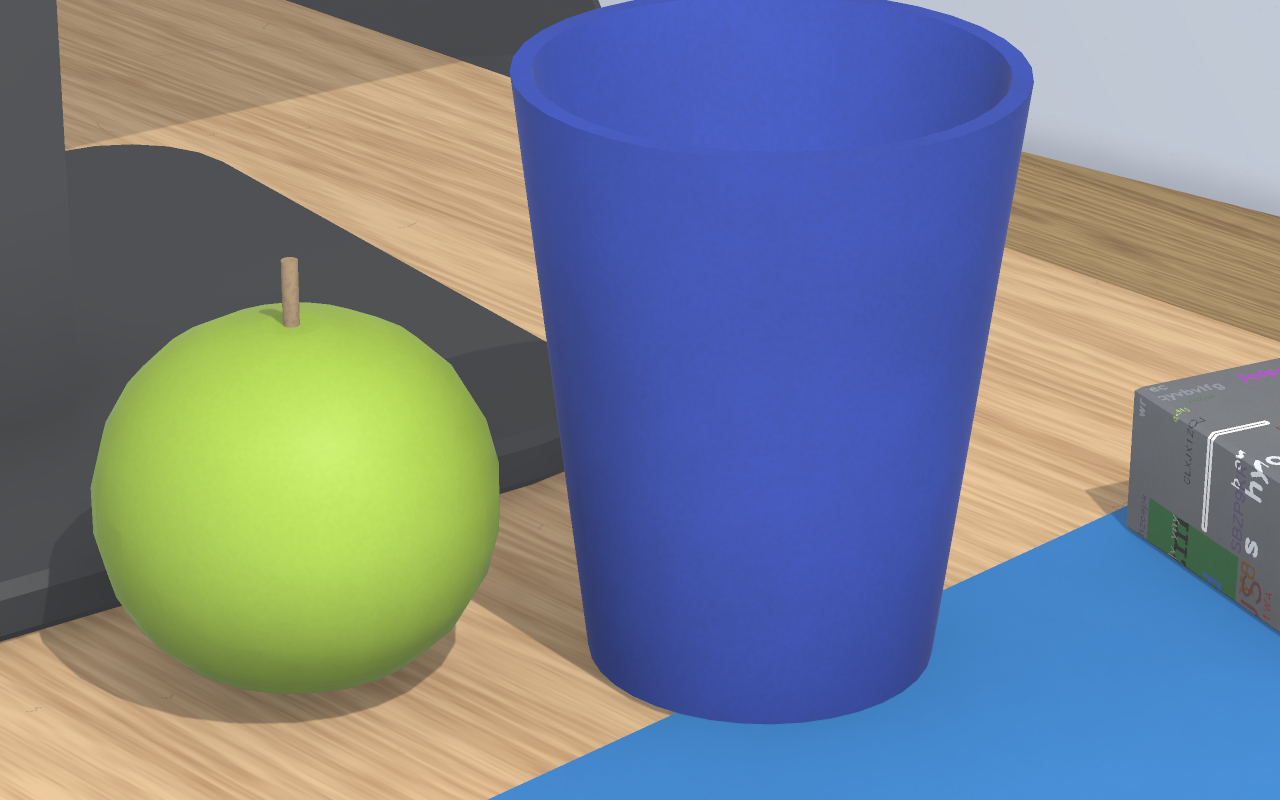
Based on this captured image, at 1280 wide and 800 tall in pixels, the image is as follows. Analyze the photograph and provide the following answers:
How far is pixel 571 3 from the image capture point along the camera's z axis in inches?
95.11

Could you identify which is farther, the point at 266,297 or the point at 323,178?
the point at 323,178

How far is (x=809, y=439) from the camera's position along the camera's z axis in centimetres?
54.8

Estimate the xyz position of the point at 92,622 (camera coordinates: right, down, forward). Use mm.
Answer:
(-85, 35, 604)

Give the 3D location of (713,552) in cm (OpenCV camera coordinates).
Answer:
(1.1, 2.2, 55.8)

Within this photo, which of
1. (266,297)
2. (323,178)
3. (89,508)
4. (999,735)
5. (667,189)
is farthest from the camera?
(323,178)

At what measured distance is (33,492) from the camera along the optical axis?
62.4 cm

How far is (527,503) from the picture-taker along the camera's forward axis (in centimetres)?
64.5

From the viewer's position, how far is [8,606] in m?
0.594

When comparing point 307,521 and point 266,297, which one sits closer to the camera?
point 307,521

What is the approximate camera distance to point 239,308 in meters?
0.696

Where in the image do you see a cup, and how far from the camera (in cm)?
(766,331), 53.9 cm

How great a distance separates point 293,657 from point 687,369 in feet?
0.236

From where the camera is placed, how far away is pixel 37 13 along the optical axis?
62.5 centimetres

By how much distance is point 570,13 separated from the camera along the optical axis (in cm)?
239.7

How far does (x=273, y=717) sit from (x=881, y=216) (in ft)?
0.399

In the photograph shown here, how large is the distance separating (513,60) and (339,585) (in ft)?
0.263

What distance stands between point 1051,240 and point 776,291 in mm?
2800
